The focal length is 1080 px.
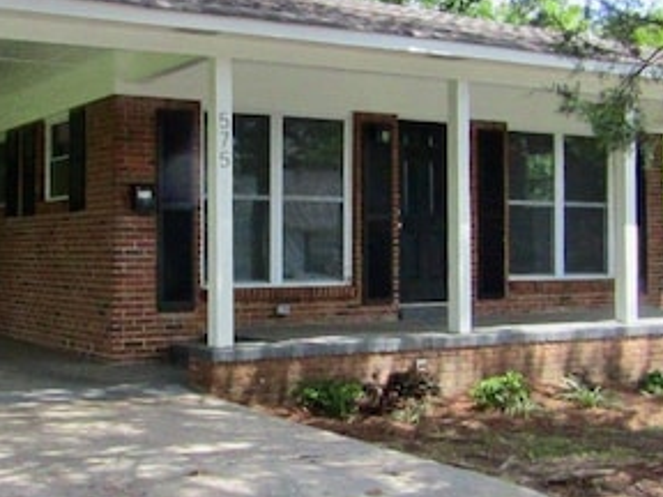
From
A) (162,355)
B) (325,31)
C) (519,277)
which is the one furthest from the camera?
(519,277)

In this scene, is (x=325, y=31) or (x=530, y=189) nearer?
(x=325, y=31)

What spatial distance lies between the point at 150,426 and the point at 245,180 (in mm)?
4383

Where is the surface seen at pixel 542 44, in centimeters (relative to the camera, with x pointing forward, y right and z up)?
(1011, 191, 186)

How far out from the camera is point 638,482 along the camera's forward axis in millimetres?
6386

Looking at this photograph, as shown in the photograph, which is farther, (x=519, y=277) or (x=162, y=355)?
(x=519, y=277)

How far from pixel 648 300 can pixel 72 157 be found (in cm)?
778

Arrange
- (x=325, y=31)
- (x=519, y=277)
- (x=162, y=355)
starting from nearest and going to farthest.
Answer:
(x=325, y=31)
(x=162, y=355)
(x=519, y=277)

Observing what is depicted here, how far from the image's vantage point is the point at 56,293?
36.1 feet

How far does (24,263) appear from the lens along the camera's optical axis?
460 inches

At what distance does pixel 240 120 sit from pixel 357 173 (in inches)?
60.4

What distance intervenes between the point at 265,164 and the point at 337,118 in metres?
1.04

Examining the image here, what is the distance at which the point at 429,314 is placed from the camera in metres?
12.3

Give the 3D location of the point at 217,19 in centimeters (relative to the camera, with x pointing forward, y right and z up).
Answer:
(807, -86, 172)

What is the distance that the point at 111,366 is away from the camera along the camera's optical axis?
380 inches

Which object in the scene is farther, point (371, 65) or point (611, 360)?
point (611, 360)

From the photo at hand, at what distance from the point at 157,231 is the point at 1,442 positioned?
13.3 ft

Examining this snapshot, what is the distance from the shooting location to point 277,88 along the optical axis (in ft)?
35.9

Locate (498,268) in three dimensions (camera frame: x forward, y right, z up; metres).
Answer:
(12.91, 1.93, -0.23)

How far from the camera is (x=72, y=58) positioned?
32.2 feet

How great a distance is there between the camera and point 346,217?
1175 cm

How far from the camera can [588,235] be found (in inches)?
550

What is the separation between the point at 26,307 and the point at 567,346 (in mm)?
5687
